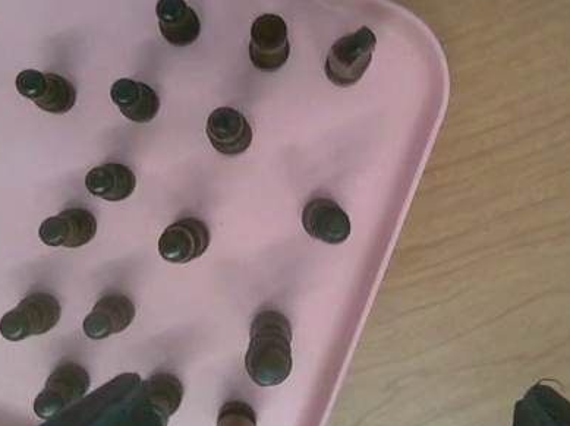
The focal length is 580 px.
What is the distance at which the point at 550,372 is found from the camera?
250mm

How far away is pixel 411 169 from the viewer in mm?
235

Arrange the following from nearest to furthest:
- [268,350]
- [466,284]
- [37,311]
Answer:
[268,350] < [37,311] < [466,284]

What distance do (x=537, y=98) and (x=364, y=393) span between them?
0.493ft

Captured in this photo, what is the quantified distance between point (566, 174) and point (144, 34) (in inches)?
7.52

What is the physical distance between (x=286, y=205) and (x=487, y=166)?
0.09 m

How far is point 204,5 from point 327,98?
63 millimetres

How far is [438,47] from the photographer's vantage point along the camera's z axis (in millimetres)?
228

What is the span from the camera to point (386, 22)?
0.777ft

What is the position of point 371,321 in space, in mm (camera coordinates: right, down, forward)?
(38, 47, 247)

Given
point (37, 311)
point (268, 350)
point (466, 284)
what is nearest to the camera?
point (268, 350)

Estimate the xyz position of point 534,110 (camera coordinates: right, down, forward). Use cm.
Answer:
(11.0, -4.5, 24.5)

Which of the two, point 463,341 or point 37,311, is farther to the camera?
point 463,341

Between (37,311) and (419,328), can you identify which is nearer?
(37,311)

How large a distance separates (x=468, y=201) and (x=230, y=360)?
0.403ft

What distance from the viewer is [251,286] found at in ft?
0.80

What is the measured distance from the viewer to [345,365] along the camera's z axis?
23.2cm

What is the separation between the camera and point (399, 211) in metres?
0.23

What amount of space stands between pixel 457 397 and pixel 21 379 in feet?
0.60

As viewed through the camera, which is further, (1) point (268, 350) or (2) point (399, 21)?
(2) point (399, 21)

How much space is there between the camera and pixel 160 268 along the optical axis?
0.792ft

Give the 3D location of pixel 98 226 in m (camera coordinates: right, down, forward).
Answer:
(-0.075, 0.005, 0.240)

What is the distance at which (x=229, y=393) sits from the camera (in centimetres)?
24.4
